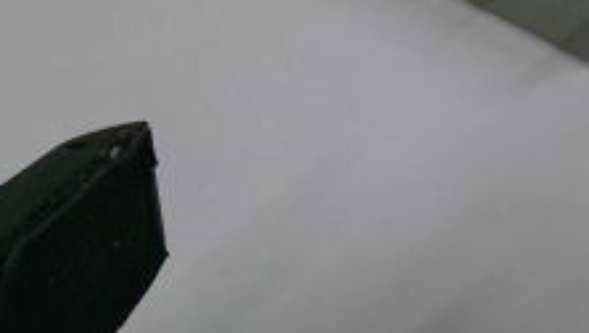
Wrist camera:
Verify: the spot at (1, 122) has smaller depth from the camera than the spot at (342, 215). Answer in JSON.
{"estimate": false}
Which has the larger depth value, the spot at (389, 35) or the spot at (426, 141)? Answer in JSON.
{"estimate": "spot at (389, 35)"}
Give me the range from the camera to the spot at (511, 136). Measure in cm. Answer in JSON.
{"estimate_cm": 15.3}
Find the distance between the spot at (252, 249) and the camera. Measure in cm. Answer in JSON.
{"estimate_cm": 15.7}
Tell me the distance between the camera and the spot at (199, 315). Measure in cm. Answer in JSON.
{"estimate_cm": 15.1}
